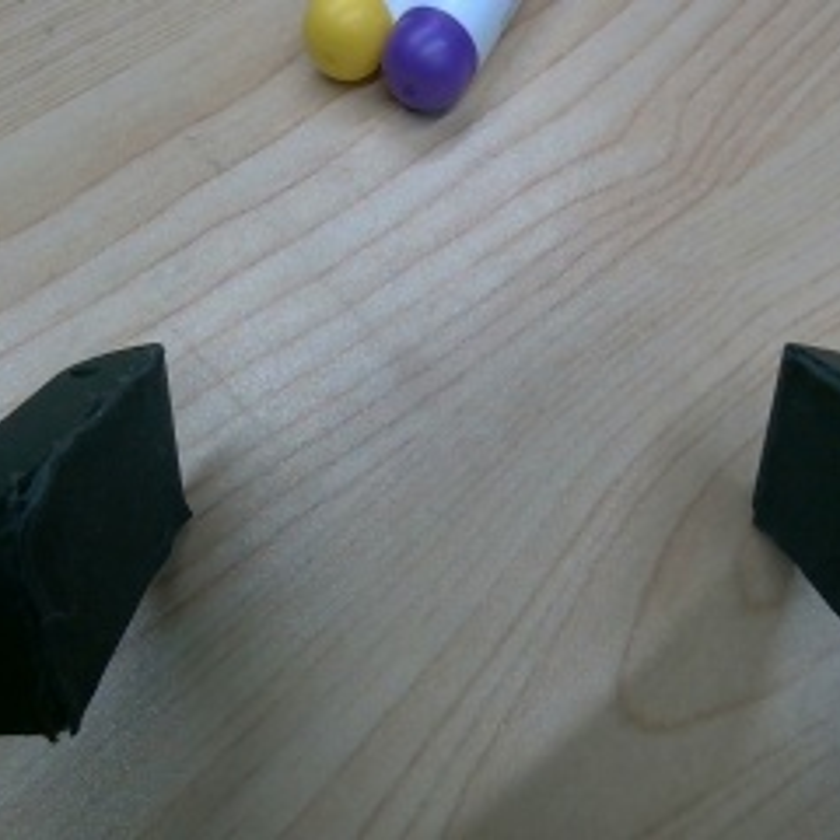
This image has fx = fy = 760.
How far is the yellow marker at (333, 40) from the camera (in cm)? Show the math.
Real size ≈ 1.3 cm
Edges: (306, 40), (383, 40)
Size in pixels = 383 - 306 = 77 px
Distance = focal length * real size / size in pixels = 760 * 1.3 / 77 = 12.8 cm
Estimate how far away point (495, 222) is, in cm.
12.0
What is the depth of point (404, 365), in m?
0.109
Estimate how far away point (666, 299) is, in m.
0.114
